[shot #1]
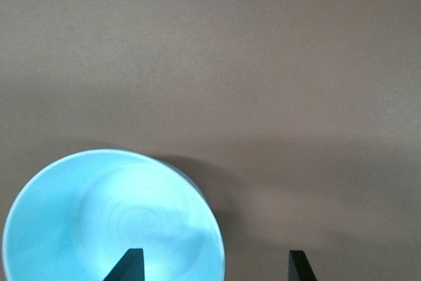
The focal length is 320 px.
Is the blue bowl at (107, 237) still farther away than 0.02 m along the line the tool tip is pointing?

yep

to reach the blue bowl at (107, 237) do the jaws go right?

nope

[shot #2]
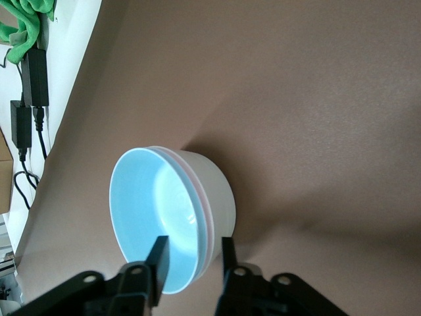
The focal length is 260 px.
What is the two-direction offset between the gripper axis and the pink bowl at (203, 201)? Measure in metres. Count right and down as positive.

(+0.005, -0.027)

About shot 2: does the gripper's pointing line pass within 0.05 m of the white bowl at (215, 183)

yep

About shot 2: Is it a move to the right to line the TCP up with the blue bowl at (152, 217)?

nope

